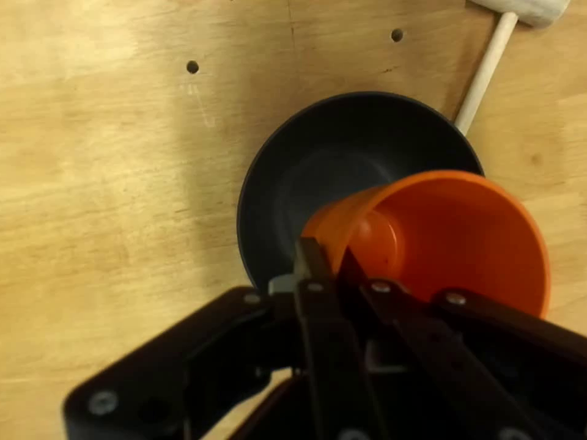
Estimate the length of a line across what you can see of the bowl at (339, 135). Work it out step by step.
Real size: about 15.5 cm
Edges: (236, 225), (442, 115)
Size in pixels = sqrt((442 - 236)^2 + (225 - 115)^2) = 234 px
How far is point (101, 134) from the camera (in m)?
0.364
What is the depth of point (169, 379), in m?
0.091
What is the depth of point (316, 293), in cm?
12.4
